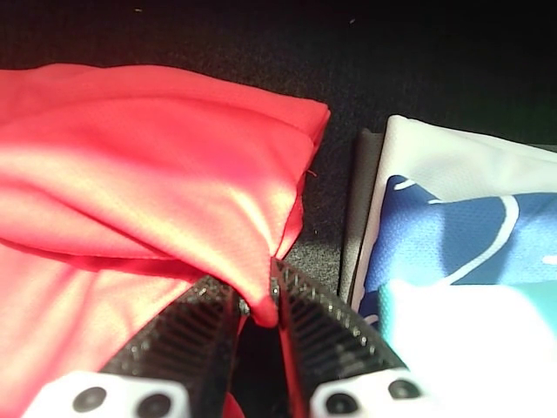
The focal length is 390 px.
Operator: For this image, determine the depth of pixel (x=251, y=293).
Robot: approximately 12 centimeters
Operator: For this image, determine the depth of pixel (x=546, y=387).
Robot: approximately 11 centimeters
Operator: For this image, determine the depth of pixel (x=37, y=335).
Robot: approximately 14 centimeters
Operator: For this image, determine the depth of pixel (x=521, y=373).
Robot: approximately 11 centimeters
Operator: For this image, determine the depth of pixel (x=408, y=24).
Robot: approximately 18 centimeters
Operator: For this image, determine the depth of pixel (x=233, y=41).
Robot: approximately 17 centimeters
